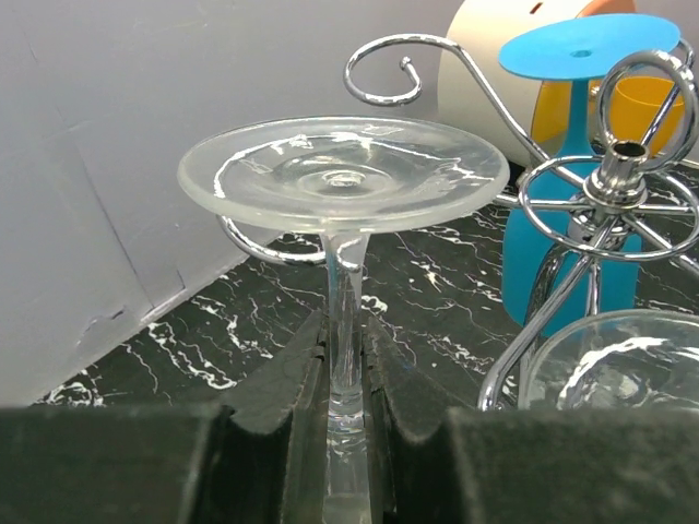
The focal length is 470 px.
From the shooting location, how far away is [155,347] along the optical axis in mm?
530

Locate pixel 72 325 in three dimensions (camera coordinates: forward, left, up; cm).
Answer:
(49.9, 29.4, -6.8)

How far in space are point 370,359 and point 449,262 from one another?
515 millimetres

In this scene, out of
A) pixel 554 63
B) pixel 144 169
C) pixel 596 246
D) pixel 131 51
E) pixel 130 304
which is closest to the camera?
pixel 596 246

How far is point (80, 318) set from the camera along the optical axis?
501 millimetres

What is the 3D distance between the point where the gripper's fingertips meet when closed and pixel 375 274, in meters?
0.45

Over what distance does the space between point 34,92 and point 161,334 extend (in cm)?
27.4

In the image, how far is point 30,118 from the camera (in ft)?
1.32

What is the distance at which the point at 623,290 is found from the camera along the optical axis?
0.958 feet

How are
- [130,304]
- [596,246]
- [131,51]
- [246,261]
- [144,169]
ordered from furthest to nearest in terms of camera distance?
[246,261], [130,304], [144,169], [131,51], [596,246]

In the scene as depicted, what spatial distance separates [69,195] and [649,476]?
51.3 centimetres

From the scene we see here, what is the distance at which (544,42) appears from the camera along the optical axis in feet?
0.74

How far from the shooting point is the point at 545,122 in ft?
2.00

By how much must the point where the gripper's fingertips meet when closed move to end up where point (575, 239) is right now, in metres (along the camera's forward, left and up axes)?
(0.025, -0.085, 0.027)

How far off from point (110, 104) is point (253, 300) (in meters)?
0.26

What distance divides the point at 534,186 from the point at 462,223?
400 millimetres

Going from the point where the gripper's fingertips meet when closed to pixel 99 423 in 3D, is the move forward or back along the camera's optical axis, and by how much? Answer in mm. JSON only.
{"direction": "back", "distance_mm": 117}

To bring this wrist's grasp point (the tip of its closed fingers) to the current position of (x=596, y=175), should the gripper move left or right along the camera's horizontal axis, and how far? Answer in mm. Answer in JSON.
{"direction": "right", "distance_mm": 86}

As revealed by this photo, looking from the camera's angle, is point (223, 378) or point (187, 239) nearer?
point (223, 378)

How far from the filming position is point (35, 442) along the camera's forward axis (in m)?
0.03

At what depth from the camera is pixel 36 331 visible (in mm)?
472

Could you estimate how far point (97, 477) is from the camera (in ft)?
0.10

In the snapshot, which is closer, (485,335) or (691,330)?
(691,330)

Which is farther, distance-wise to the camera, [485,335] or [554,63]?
[485,335]

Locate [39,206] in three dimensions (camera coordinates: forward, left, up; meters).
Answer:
(0.432, 0.284, 0.051)

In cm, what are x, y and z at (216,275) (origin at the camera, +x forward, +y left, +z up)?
(61.0, 17.1, -1.8)

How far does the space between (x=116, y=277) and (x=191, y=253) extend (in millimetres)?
93
